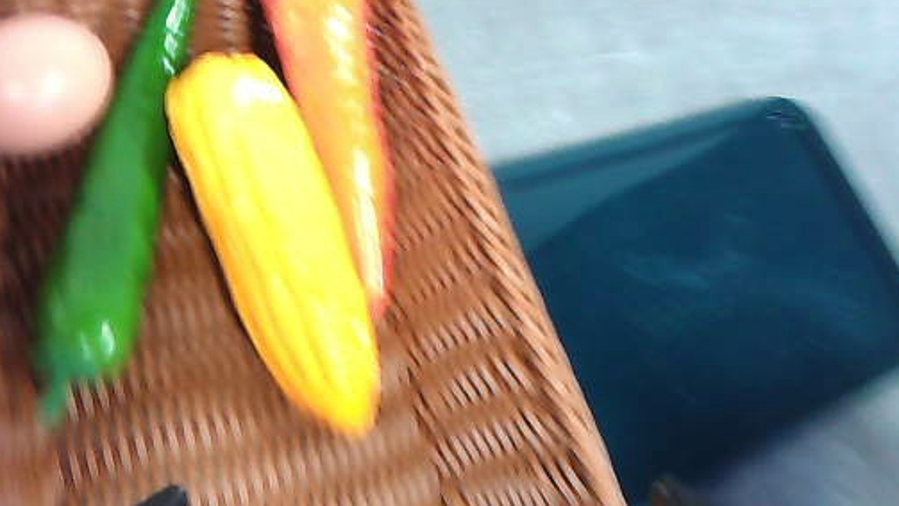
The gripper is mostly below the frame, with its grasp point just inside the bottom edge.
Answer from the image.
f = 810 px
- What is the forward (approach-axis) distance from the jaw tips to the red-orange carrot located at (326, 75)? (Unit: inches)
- 8.0in
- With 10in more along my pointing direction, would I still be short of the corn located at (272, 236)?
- no
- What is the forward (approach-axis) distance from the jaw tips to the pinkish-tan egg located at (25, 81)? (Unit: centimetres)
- 18.0cm
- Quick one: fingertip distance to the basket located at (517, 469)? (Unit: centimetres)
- 17.0cm
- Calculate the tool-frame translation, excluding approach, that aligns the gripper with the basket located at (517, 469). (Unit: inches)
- right by 1.3in, then down by 3.3in
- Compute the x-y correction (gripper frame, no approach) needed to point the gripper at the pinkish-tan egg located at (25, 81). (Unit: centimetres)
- left by 13.5cm, then up by 4.6cm
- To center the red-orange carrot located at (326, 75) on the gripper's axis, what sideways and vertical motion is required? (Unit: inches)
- left by 1.4in, then up by 1.8in
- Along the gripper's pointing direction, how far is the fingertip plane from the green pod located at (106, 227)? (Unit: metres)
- 0.158m
